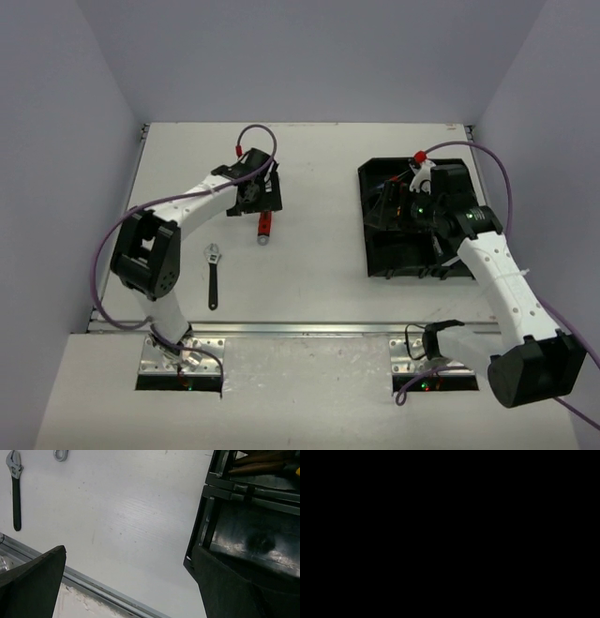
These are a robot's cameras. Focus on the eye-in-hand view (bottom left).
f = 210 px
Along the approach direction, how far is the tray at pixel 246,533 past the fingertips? roughly 9.2 centimeters
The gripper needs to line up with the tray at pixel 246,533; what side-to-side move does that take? right: 16.0 centimeters
